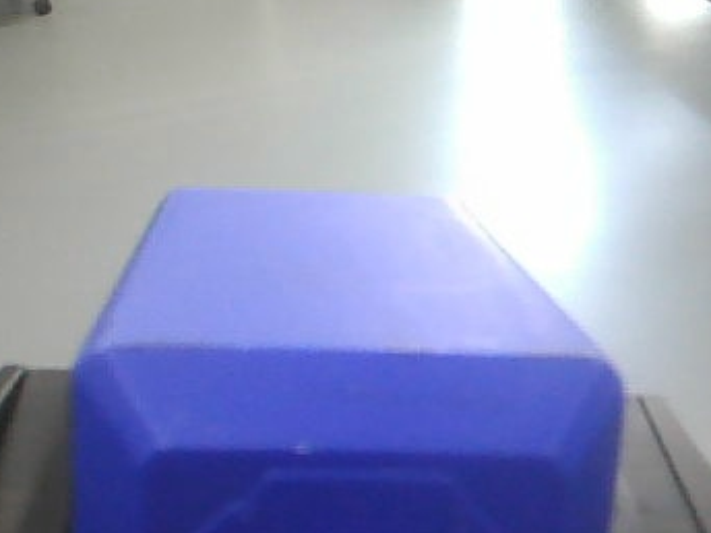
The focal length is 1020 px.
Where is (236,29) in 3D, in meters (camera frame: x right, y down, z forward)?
(-0.385, -0.769, 3.272)

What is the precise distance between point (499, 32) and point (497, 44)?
0.100 meters

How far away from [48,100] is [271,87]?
65.4cm

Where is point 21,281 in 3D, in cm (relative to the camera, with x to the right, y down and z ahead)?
(-68.1, 3.1, 206.1)

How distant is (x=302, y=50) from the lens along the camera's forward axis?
9.999 feet

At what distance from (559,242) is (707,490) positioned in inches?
77.37

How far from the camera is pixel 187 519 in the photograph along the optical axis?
7.3 centimetres

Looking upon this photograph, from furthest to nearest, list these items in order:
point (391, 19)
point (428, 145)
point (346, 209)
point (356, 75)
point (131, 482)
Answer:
point (391, 19) > point (356, 75) > point (428, 145) > point (346, 209) > point (131, 482)

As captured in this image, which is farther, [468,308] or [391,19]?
[391,19]

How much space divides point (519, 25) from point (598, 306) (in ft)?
4.800

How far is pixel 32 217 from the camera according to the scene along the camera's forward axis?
2.288 meters

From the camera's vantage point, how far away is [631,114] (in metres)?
2.490

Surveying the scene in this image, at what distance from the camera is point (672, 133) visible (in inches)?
93.86

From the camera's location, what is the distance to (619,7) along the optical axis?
3.130 metres

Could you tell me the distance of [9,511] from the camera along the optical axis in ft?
0.291

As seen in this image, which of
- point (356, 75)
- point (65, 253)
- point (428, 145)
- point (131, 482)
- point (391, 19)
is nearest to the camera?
point (131, 482)

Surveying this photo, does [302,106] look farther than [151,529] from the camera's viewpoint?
Yes

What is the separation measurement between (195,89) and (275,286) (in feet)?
9.351

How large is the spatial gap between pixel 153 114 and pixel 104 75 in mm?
386

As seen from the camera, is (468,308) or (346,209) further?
(346,209)

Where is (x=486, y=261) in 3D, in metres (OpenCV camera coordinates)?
(0.013, -0.001, 0.102)

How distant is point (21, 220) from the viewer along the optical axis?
2.282 metres

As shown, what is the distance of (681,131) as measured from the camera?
239.1 cm
